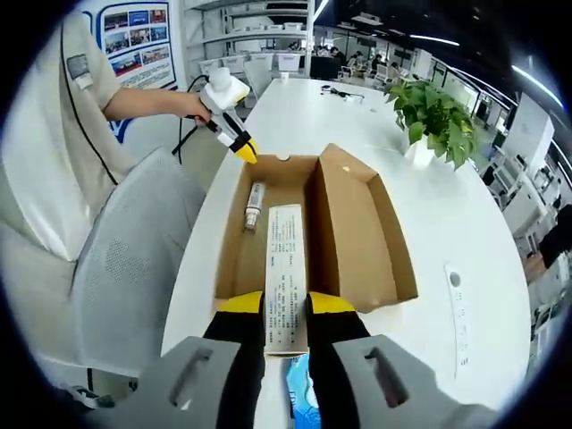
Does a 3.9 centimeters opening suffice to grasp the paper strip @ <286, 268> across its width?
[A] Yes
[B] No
A

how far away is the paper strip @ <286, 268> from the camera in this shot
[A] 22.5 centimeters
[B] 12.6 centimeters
B

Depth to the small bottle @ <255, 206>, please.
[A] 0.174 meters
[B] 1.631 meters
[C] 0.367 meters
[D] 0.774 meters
C

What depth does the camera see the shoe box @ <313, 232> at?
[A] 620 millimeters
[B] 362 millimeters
B

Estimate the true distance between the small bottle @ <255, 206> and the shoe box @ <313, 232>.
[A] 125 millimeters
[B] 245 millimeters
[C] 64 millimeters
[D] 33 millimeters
A

